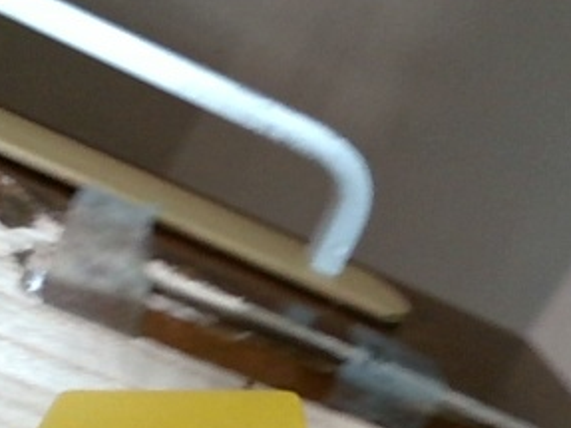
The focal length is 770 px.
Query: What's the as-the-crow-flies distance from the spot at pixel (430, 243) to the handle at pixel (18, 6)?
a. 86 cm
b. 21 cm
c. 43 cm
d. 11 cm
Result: b.
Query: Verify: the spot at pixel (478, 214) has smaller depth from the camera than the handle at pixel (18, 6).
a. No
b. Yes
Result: a.
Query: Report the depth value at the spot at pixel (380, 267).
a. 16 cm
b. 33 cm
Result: b.
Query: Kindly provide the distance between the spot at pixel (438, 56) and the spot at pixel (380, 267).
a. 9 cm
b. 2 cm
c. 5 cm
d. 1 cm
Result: a.
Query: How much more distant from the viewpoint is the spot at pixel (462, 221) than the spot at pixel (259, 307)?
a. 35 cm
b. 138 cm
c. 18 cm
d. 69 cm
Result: c.
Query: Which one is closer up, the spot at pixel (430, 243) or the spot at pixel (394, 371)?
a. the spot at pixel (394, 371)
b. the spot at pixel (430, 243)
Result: a.
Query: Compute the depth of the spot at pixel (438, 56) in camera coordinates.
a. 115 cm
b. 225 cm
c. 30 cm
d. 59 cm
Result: c.
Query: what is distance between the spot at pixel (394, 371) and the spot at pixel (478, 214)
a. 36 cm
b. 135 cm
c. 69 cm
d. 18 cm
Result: d.
